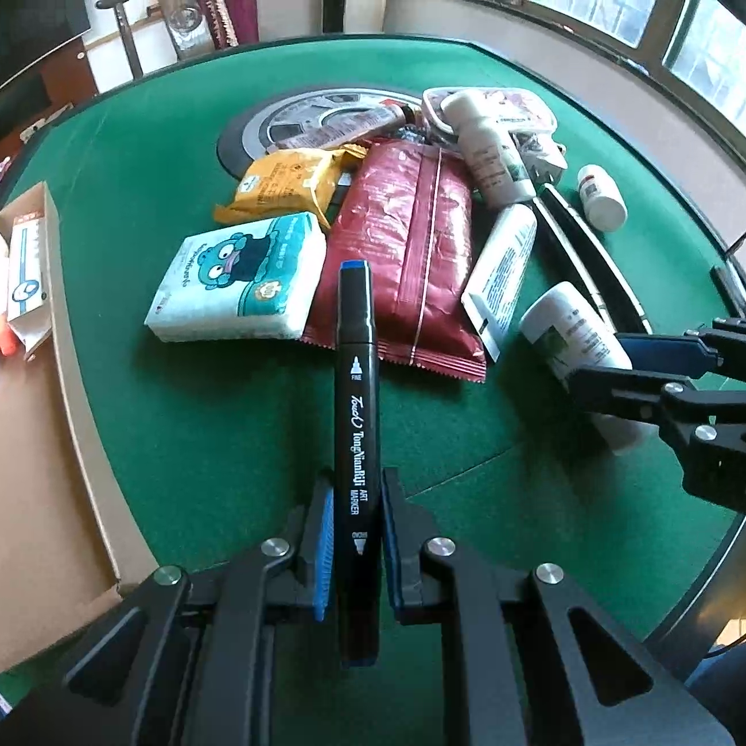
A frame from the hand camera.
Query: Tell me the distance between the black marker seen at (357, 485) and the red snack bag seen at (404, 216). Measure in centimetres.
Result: 12.9 centimetres or so.
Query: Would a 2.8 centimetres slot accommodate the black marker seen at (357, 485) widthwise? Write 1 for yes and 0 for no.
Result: 1
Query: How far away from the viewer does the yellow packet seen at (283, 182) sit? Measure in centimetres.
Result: Its depth is about 15.8 centimetres.
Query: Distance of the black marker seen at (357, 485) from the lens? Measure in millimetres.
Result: Around 109 millimetres.
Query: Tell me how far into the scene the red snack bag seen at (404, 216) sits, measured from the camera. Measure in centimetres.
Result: It's about 16.0 centimetres away.
